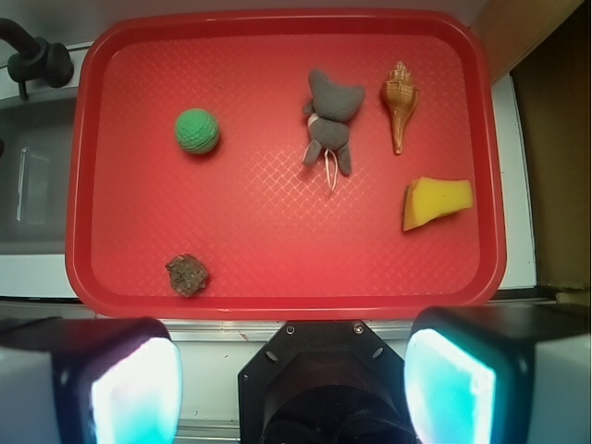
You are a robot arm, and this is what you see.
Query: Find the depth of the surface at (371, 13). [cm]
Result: 30.1 centimeters.
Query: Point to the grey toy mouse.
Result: (329, 121)
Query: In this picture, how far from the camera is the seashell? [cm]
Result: 29.2 centimeters.
